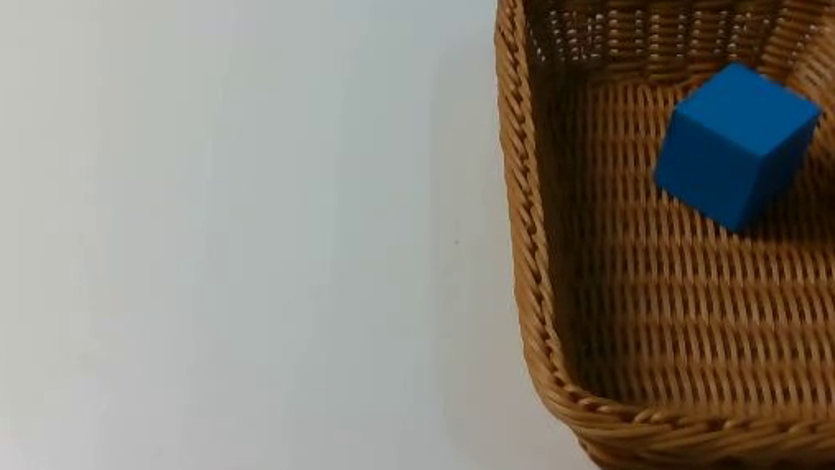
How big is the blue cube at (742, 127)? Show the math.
Physical size: about 7.1 cm
Edges: (698, 210), (768, 79)
Size in pixels = sqrt((768 - 698)^2 + (210 - 79)^2) = 149 px
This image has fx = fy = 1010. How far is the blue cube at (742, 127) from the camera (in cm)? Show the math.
Depth = focal length * physical size / size in pixels = 1010 * 7.1 / 149 = 48.1 cm
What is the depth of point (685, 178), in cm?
50.7
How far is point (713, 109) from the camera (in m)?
0.486
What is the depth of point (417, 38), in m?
0.638
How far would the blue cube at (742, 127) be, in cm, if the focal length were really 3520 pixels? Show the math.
Depth = focal length * physical size / size in pixels = 3520 * 7.1 / 149 = 167.7 cm
